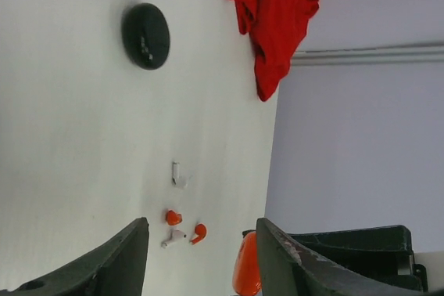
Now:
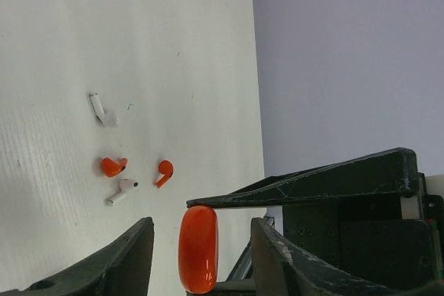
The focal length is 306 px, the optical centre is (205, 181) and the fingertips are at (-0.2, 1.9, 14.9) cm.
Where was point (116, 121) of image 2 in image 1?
[185, 185]
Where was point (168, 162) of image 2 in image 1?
[203, 226]
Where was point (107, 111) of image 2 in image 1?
[181, 177]
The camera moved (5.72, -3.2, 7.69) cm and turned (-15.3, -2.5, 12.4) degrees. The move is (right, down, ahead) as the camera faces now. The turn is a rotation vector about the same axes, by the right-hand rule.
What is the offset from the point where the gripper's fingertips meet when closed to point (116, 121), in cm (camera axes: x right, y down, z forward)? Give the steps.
Match in image 1: (185, 185)
Lens distortion: small
Without the rotation = (185, 185) rotated by (15.3, 2.5, -12.4) degrees = (190, 105)
Parallax in x = 190 - 116 = 74 px
Pixels from centre = 190 - 205 = -15 px
Depth = (focal length * move right - pixels from centre * move ahead) / parallax = (306 * 5.72 - (-15) * 7.69) / 74 = (1750.32 - (-115.35)) / 74 = 1865.67 / 74 = 25.2 cm
Right of the camera = (x - centre x) * depth / focal length = (116 - 205) * 25.2 / 306 = -7.3 cm
Down from the camera = (y - centre y) * depth / focal length = (121 - 181) * 25.2 / 306 = -4.9 cm
From the fingertips = (right, down, depth) - fingertips = (-7.3, -4.9, 25.2) - (-0.2, 1.9, 14.9) = (-7.1, -6.8, 10.3) cm
Between the fingers? no
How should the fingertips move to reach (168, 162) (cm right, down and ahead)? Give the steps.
Match in image 1: (203, 226)
Lens distortion: small
Without the rotation = (203, 226) rotated by (15.3, 2.5, -12.4) degrees = (217, 142)
Parallax in x = 217 - 168 = 49 px
Pixels from centre = 217 - 205 = 12 px
Depth = (focal length * move right - pixels from centre * move ahead) / parallax = (306 * 5.72 - 12 * 7.69) / 49 = (1750.32 - 92.28) / 49 = 1658.04 / 49 = 33.8 cm
Right of the camera = (x - centre x) * depth / focal length = (168 - 205) * 33.8 / 306 = -4.1 cm
Down from the camera = (y - centre y) * depth / focal length = (162 - 181) * 33.8 / 306 = -2.1 cm
From the fingertips = (right, down, depth) - fingertips = (-4.1, -2.1, 33.8) - (-0.2, 1.9, 14.9) = (-3.9, -4.0, 18.9) cm
Between the fingers? no
